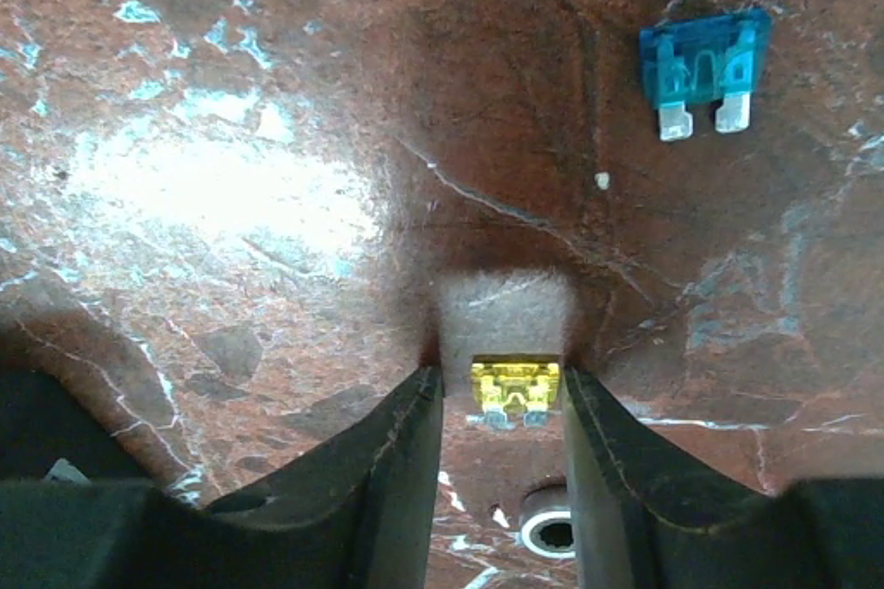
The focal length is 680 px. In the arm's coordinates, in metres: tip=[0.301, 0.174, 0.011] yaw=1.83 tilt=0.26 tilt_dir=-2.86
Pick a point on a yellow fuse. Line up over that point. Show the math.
Yellow fuse: pixel (519, 384)
Where the gripper would land: (480, 378)
Gap right in the image ≈ 0.009 m
Gap up in the image ≈ 0.001 m
Image right, in the arm's axes = (cos(yaw), sin(yaw)) = (cos(1.83), sin(1.83)) = (-0.256, 0.967)
Image up, in the arm's axes = (-sin(yaw), cos(yaw)) = (-0.967, -0.256)
Move = gap right × image right + gap up × image up = 0.009 × (-0.256, 0.967) + 0.001 × (-0.967, -0.256) = (-0.003, 0.008) m
Goal = tip + move = (0.301, 0.174) + (-0.003, 0.008) = (0.298, 0.182) m
Length of the move = √((-0.003)² + 0.008²) = 0.009 m
Lined up to begin with (within 0.02 m)? 0.009 < 0.02, so yes
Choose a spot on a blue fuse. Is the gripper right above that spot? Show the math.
Blue fuse: pixel (705, 59)
Where the gripper would land: (480, 378)
Gap right in the image ≈ 0.036 m
Gap up in the image ≈ 0.071 m
Image right, in the arm's axes = (cos(yaw), sin(yaw)) = (cos(1.83), sin(1.83)) = (-0.256, 0.967)
Image up, in the arm's axes = (-sin(yaw), cos(yaw)) = (-0.967, -0.256)
Move = gap right × image right + gap up × image up = 0.036 × (-0.256, 0.967) + 0.071 × (-0.967, -0.256) = (-0.078, 0.017) m
Goal = tip + move = (0.301, 0.174) + (-0.078, 0.017) = (0.223, 0.191) m
Length of the move = √((-0.078)² + 0.017²) = 0.080 m
Lined up (within 0.02 m)? 0.080 ≥ 0.02, so no
